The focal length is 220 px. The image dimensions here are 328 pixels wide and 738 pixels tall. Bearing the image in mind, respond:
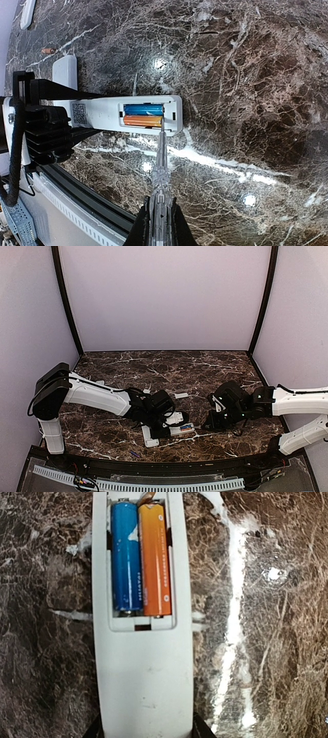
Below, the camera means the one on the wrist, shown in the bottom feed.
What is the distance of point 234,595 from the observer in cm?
9.8

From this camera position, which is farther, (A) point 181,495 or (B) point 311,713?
(B) point 311,713

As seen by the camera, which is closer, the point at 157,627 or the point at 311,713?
the point at 157,627

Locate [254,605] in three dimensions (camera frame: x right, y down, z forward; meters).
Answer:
(0.043, -0.004, 0.099)

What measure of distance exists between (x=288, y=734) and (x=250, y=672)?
52 mm

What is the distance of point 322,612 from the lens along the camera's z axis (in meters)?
0.100

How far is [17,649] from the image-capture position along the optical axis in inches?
3.72

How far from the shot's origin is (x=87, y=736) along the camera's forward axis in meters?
0.071

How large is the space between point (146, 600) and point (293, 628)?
78mm

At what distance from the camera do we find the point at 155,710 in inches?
2.97

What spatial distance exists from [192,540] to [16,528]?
3.68 inches

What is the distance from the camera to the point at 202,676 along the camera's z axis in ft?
0.322

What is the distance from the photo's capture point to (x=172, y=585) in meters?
0.077

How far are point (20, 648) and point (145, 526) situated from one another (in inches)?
3.36

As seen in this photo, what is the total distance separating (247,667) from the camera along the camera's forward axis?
99mm

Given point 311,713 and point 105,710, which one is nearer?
point 105,710

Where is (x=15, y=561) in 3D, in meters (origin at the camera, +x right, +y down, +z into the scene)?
(-0.077, -0.028, 0.093)

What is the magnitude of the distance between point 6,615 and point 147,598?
3.08 inches

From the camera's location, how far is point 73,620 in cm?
9.5

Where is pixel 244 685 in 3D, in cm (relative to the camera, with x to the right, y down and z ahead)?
(3.9, 3.4, 9.9)
